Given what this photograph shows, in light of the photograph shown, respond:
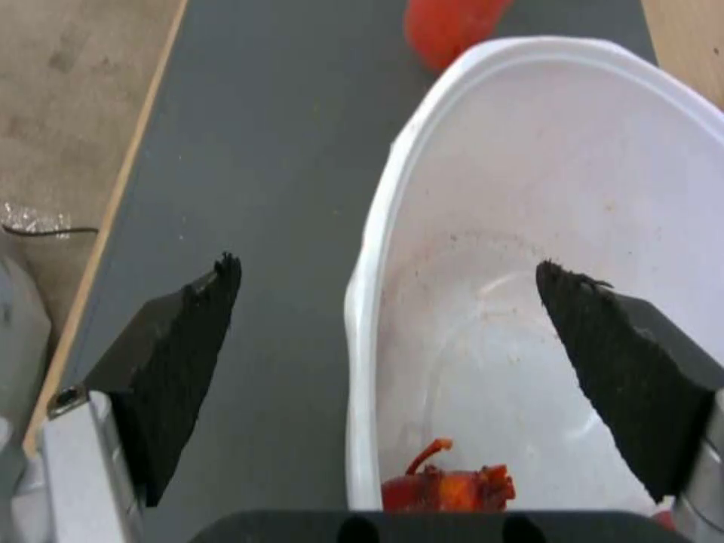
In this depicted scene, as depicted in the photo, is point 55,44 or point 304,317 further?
point 55,44

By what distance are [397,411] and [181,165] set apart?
0.145 metres

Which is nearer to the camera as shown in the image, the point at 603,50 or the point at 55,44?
the point at 603,50

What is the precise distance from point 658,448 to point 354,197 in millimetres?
161

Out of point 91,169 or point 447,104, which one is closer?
point 447,104

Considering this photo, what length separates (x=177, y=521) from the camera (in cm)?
14.2

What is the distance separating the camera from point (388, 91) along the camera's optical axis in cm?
24.5

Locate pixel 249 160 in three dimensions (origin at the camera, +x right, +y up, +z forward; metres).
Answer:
(-0.062, 0.045, 0.200)

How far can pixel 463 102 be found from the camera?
14.5 cm

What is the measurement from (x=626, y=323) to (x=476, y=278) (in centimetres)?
12.7

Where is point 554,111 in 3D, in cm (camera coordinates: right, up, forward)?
(9.0, 5.6, 17.0)

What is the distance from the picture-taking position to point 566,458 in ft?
0.641

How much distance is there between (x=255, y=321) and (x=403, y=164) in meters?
0.096

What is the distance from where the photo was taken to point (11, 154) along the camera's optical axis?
868 mm

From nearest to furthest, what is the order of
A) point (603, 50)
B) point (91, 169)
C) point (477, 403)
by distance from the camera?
point (603, 50) → point (477, 403) → point (91, 169)

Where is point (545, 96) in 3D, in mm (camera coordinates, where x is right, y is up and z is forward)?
(82, 59, 164)

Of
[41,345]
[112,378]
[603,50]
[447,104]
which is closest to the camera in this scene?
[112,378]

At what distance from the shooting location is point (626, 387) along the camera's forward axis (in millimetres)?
89

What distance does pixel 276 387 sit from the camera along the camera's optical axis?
0.168 meters

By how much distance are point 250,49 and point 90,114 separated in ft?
3.251

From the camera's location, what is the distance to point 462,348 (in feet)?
0.660

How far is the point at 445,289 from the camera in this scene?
20.8cm

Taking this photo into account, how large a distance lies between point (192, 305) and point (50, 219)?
1.027 meters
